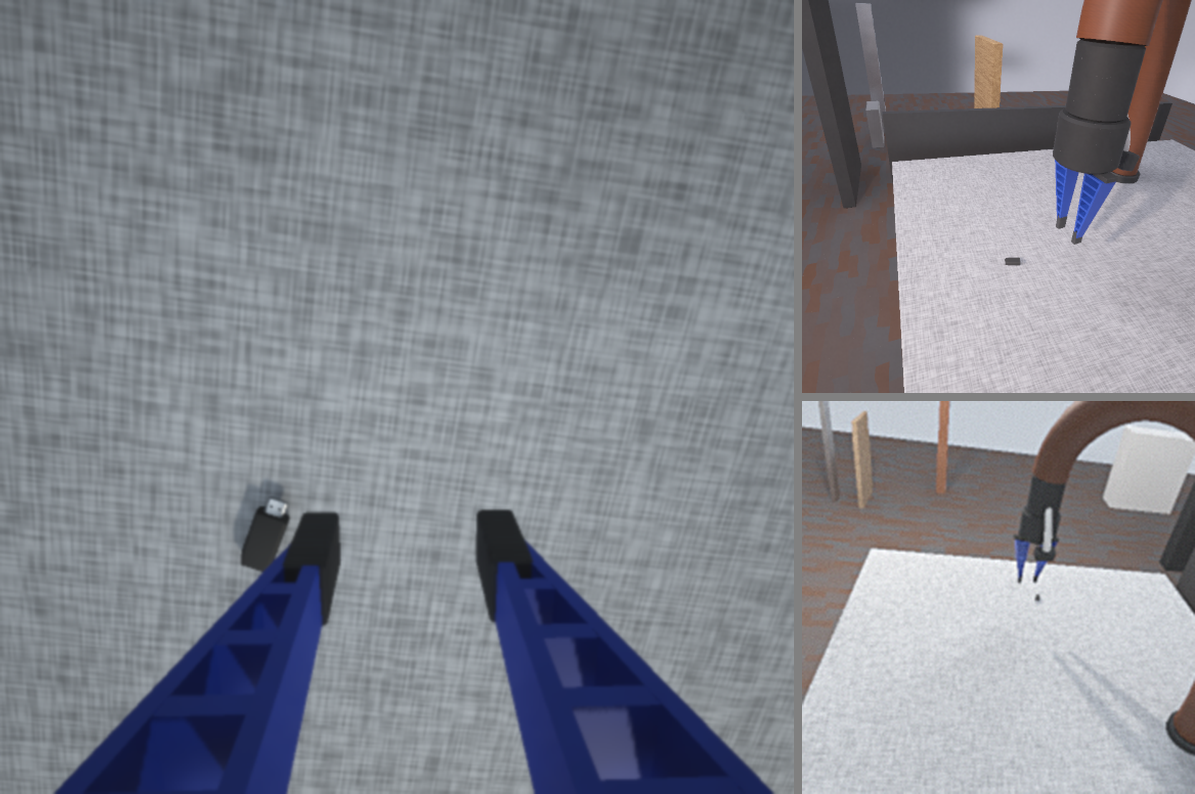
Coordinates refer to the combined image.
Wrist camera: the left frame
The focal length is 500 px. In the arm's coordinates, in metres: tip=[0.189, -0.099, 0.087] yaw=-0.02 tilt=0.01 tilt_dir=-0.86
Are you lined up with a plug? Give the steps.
Plug: pixel (265, 534)
Where the gripper would land: (406, 414)
Gap right in the picture ~ -0.058 m
Gap up in the picture ~ -0.049 m
Picture right, in the arm's axes = (cos(yaw), sin(yaw)) = (cos(-0.02), sin(-0.02)) = (1.000, -0.020)
Picture up, in the arm's axes = (-sin(yaw), cos(yaw)) = (0.020, 1.000)
Move = gap right * picture right + gap up * picture up = -0.058 * (1.000, -0.020) + (-0.049) * (0.020, 1.000) = (-0.059, -0.048) m
Target = tip + move = (0.189, -0.099) + (-0.059, -0.048) = (0.130, -0.147) m
Length of the move = sqrt((-0.059)**2 + (-0.048)**2) = 0.076 m
Lined up (within 0.02 m)? 0.076 >= 0.02, so no
